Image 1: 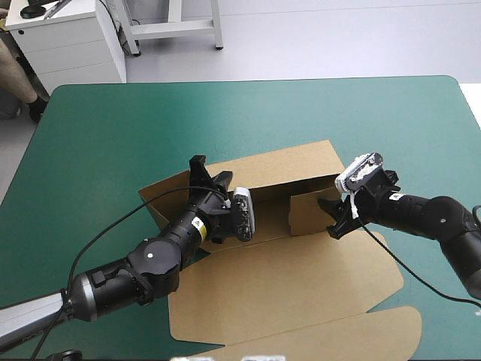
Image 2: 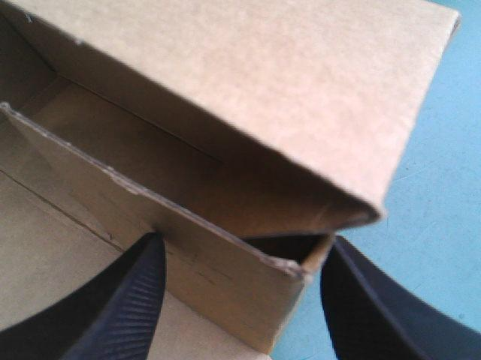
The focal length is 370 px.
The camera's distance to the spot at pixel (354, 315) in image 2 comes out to four inches.
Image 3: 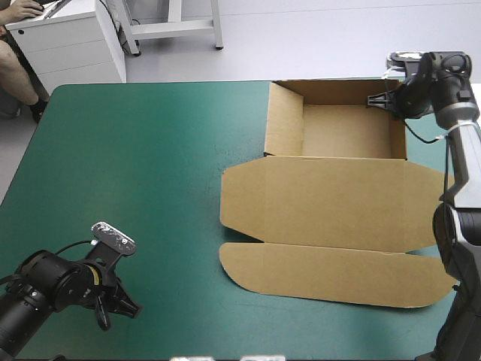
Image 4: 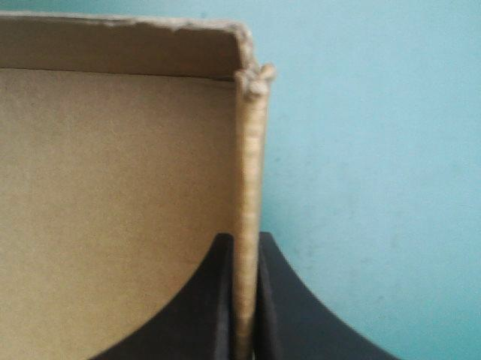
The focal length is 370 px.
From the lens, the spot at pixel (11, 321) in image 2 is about nine inches away.
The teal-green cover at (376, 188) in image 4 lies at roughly eleven inches from the camera.
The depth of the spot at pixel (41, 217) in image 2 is eleven inches.
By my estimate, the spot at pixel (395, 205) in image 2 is twelve inches from the camera.
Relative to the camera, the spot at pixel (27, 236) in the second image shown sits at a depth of eleven inches.
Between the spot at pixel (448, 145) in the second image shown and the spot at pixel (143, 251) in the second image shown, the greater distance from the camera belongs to the spot at pixel (448, 145) in the second image shown.
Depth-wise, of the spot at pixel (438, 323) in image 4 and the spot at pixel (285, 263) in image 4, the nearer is the spot at pixel (285, 263) in image 4.
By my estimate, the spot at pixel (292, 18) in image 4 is eleven inches from the camera.
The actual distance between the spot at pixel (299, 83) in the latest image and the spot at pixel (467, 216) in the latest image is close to six inches.
